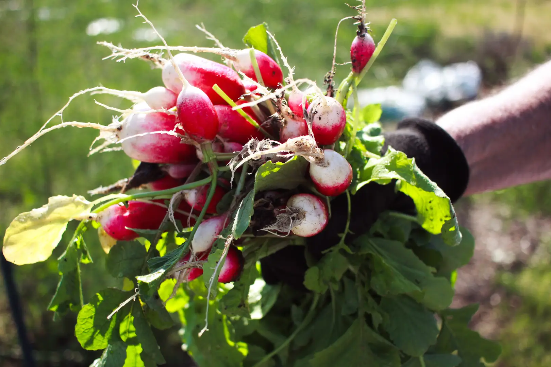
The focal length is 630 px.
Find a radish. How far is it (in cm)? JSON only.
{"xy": [203, 77], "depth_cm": 35.9}
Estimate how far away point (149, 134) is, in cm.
35.6
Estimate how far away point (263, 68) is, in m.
0.357
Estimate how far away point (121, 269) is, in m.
0.358
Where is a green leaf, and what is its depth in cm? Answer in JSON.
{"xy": [417, 191], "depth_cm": 35.0}
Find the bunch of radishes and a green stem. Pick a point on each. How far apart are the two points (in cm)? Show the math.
Bunch of radishes: at (227, 130), depth ~ 35.9 cm
Green stem: at (211, 193), depth ~ 33.4 cm
Gap across the image ~ 3.6 cm
Depth gap = 35.9 - 33.4 = 2.5 cm
Distance = sqrt(gap across the image**2 + depth gap**2) = sqrt(3.6**2 + 2.5**2) = 4.4 cm
